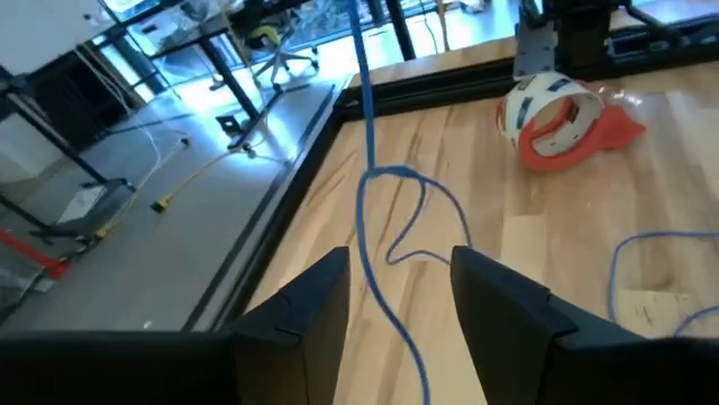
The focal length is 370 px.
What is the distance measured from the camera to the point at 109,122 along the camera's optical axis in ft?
12.686

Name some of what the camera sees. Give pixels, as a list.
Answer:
- cord [362, 232]

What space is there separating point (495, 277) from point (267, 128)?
2855 mm

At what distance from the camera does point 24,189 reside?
3577mm

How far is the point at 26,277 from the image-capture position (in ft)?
8.121

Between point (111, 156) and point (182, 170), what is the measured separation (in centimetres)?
139.3

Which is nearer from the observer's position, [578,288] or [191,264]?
[578,288]

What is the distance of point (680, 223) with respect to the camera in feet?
0.973

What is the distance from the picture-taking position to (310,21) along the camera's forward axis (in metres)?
3.293

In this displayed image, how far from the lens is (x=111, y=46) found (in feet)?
12.080

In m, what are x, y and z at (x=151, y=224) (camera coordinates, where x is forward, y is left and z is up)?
(2.409, 1.414, -0.123)

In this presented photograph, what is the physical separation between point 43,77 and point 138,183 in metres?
1.597

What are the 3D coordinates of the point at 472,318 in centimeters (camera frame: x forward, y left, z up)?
(8.8, -2.7, -2.7)

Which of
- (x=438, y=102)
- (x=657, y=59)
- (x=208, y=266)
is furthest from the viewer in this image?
(x=208, y=266)

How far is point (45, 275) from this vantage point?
8.116 feet

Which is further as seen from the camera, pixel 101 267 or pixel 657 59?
pixel 101 267

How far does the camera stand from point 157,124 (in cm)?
384.3

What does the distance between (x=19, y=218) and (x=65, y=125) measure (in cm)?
109.6
